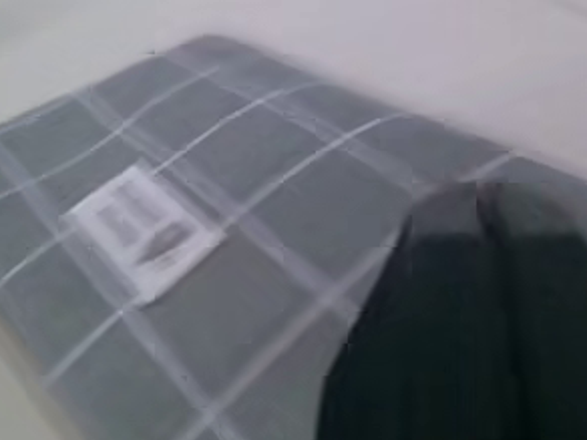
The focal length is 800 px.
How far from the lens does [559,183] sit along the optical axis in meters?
0.217

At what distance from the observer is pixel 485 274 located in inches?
2.80

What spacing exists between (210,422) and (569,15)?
22.1cm

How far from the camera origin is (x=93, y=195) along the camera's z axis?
0.834 feet

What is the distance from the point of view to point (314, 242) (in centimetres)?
21.5

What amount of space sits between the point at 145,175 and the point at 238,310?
2.78 inches

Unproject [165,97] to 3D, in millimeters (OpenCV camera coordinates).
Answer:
(-45, -45, 294)

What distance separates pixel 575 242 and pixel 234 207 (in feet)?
0.545

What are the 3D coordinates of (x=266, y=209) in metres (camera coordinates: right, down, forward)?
(-0.007, -0.003, 0.230)

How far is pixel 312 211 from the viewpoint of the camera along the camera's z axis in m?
0.225

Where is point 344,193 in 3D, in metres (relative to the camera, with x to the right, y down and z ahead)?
(0.015, -0.008, 0.227)

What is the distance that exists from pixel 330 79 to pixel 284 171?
65 millimetres

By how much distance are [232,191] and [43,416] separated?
0.079 m

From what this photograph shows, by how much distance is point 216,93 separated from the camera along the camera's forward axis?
0.289 metres

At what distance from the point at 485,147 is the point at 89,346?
0.403 ft

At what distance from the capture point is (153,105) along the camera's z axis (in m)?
0.292

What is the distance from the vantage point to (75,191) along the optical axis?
259mm

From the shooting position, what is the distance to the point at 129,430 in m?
0.189
